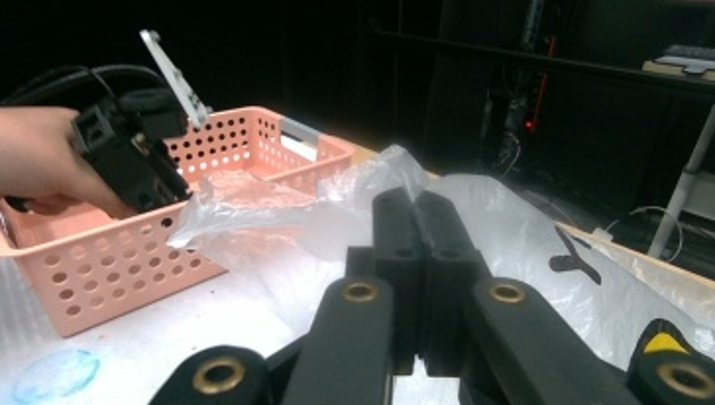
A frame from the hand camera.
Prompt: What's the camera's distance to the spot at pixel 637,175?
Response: approximately 155.1 cm

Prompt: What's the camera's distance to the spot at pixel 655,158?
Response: approximately 148.0 cm

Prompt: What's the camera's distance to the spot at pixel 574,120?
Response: approximately 178.2 cm

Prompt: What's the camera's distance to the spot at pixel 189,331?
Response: approximately 32.2 cm

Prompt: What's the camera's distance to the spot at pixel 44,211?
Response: approximately 35.1 cm

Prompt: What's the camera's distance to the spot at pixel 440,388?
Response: approximately 27.0 cm

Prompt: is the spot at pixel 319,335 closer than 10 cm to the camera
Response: yes

